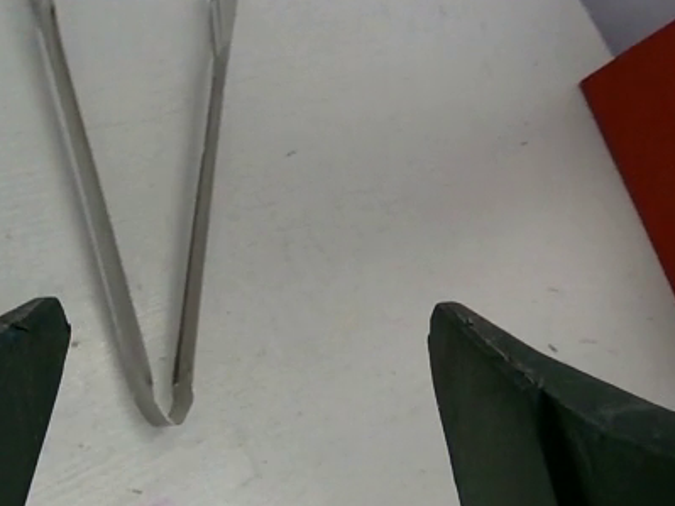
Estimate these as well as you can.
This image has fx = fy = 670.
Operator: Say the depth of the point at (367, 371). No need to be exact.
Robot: roughly 40cm
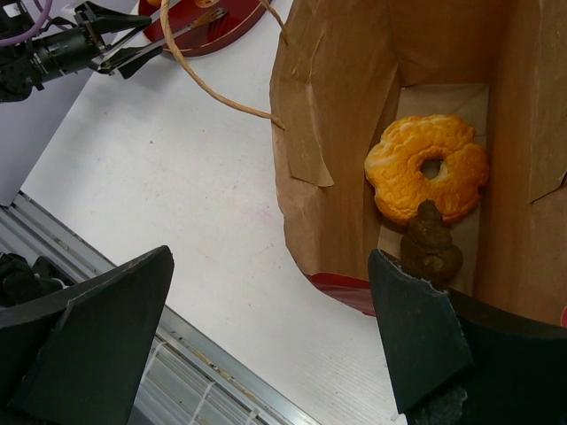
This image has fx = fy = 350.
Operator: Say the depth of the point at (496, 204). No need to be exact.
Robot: roughly 34cm
